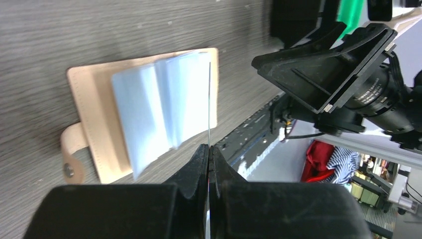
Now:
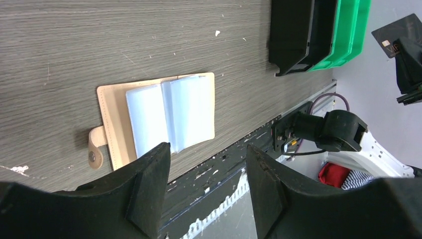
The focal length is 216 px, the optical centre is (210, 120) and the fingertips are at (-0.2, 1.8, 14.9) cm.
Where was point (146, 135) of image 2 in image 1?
[139, 132]
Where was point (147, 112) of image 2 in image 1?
[139, 102]
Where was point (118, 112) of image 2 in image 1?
[100, 104]
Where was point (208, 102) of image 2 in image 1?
[209, 85]
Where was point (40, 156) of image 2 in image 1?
out of view
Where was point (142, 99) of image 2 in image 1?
[132, 85]
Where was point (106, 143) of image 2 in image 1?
[86, 145]
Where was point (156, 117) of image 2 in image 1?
[151, 108]
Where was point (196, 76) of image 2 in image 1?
[197, 52]
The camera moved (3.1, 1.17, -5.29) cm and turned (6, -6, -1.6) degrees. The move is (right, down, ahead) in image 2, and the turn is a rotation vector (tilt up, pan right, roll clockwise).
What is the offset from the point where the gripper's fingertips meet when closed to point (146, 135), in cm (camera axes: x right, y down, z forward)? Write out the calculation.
In image 1: (139, 132)
Lens distortion: small
With the camera's turn undone = (139, 132) rotated by (-6, 6, 1.6) degrees = (162, 153)
Disparity in y = 153 − 135 = 18 px
Pixels from centre = 153 − 120 = 33 px
Depth = (focal length × move down − pixels from centre × move ahead) ÷ disparity = (216 × 1.17 − 33 × (-5.29)) ÷ 18 = (252.72 − (-174.57)) ÷ 18 = 427.29 ÷ 18 = 23.7 cm
Right of the camera ≈ -7.2 cm
Down from the camera ≈ 1.6 cm
From the fingertips = (right, down, depth) − fingertips = (-7.2, 1.6, 23.7) − (-0.2, 1.8, 14.9) = (-7.0, -0.2, 8.8) cm
If I closed now, would that point be between the fingertips? no
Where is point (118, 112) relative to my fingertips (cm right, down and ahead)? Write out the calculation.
In image 1: (100, 104)
Lens distortion: small
With the camera's turn undone = (100, 104) rotated by (-6, 6, 1.6) degrees = (128, 124)
Disparity in y = 124 − 112 = 12 px
Pixels from centre = 124 − 120 = 4 px
Depth = (focal length × move down − pixels from centre × move ahead) ÷ disparity = (216 × 1.17 − 4 × (-5.29)) ÷ 12 = (252.72 − (-21.16)) ÷ 12 = 273.88 ÷ 12 = 22.8 cm
Right of the camera ≈ -9.9 cm
Down from the camera ≈ -0.9 cm
From the fingertips = (right, down, depth) − fingertips = (-9.9, -0.9, 22.8) − (-0.2, 1.8, 14.9) = (-9.7, -2.7, 7.9) cm
If I closed now, would that point be between the fingertips? no
